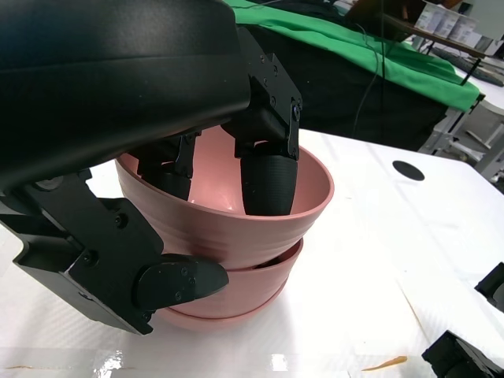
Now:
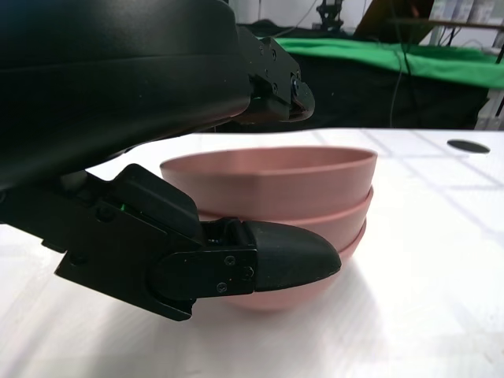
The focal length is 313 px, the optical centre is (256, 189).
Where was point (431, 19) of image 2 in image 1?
[416, 27]
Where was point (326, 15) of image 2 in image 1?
out of view
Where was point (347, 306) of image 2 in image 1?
[261, 322]
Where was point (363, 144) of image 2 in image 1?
[318, 150]
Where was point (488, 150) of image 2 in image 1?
[423, 178]
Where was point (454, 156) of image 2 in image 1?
[393, 179]
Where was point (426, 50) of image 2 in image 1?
[405, 54]
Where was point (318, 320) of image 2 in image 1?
[235, 332]
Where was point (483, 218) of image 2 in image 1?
[393, 250]
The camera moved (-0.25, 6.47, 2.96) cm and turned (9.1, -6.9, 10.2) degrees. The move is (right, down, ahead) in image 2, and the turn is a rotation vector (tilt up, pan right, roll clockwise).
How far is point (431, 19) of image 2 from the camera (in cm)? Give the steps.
In image 1: (416, 27)
Lens distortion: small
Corrected for the turn = (416, 27) rotated by (-9.1, 6.9, -10.2) degrees = (425, 50)
Disparity in y = 50 - 19 = 31 px
Pixels from centre = 50 - 189 = -139 px
Depth = (focal length * move down - pixels from centre * move ahead) / disparity = (313 * 6.47 - (-139) * 2.96) / 31 = (2025.11 - (-411.44)) / 31 = 2436.55 / 31 = 78.6 cm
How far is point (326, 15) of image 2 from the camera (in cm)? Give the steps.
In image 1: out of view, so can't triangulate
Estimated depth: about 114.7 cm
